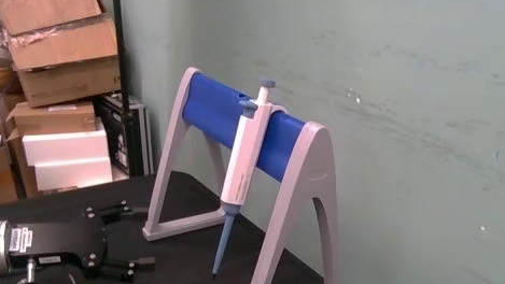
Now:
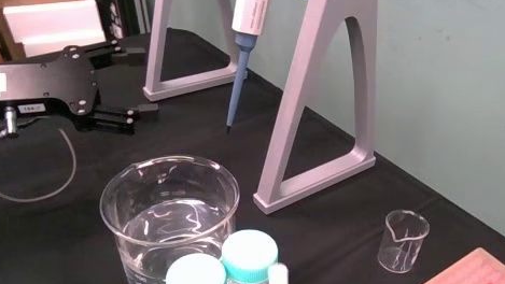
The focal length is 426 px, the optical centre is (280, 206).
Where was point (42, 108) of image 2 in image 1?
[58, 259]
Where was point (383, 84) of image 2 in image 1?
[357, 223]
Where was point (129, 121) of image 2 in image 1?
[130, 272]
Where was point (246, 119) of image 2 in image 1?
[230, 260]
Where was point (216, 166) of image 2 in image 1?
out of view
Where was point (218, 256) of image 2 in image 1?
out of view
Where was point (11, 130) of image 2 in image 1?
[30, 280]
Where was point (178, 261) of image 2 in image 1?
out of view
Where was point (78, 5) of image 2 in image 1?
[90, 135]
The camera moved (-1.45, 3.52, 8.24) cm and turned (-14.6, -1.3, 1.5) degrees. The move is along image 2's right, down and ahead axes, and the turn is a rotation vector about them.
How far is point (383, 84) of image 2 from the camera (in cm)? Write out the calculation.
Same point in image 1: (357, 223)
Lens distortion: small
Corrected for the turn = (357, 223) rotated by (14.6, 1.3, -1.5) degrees = (368, 111)
Disparity in y = 111 − 84 = 27 px
Pixels from centre = 111 − 206 = -95 px
Depth = (focal length × move down − pixels from centre × move ahead) / disparity = (426 × 3.52 − (-95) × 8.24) / 27 = (1499.52 − (-782.8)) / 27 = 2282.32 / 27 = 84.5 cm
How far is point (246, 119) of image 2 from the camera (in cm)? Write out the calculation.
Same point in image 1: (230, 260)
Lens distortion: small
Corrected for the turn = (230, 260) rotated by (14.6, 1.3, -1.5) degrees = (240, 152)
Disparity in y = 152 − 119 = 33 px
Pixels from centre = 152 − 206 = -54 px
Depth = (focal length × move down − pixels from centre × move ahead) / disparity = (426 × 3.52 − (-54) × 8.24) / 33 = (1499.52 − (-444.96)) / 33 = 1944.48 / 33 = 58.9 cm
